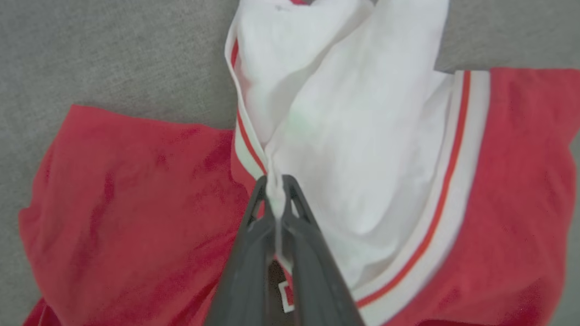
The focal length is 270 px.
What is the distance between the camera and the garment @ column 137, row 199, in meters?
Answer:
Close to 0.13 meters.
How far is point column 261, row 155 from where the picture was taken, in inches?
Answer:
5 inches.
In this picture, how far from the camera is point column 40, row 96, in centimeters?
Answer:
Point column 40, row 96 sits about 14 centimeters away.
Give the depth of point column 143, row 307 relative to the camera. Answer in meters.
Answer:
It's about 0.14 meters away.
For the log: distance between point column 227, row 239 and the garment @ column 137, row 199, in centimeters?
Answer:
Straight line: 5 centimeters.
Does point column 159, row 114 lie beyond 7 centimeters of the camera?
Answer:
Yep
